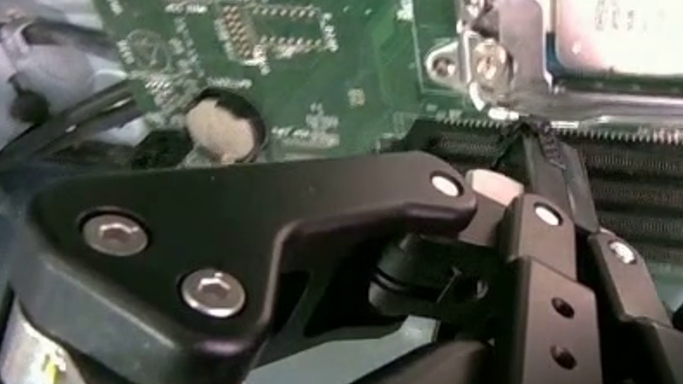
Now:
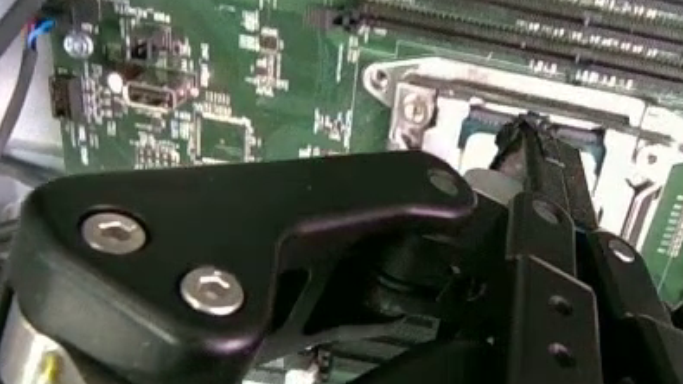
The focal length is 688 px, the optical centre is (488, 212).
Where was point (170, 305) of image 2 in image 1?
on the gripper
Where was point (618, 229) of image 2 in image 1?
out of view
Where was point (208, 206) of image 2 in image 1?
on the gripper
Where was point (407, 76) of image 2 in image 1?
out of view
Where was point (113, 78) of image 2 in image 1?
out of view
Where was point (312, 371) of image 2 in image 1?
hidden
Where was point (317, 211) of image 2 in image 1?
on the gripper
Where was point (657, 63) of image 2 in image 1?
out of view
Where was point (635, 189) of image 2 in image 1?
out of view
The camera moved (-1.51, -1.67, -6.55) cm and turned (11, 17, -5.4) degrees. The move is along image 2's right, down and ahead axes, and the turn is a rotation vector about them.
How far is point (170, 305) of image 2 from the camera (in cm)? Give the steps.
In image 1: it moves with the camera, so can't triangulate
Estimated depth ≈ 6.9 cm
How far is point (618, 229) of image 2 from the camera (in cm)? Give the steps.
In image 1: out of view, so can't triangulate
Estimated depth ≈ 21.4 cm
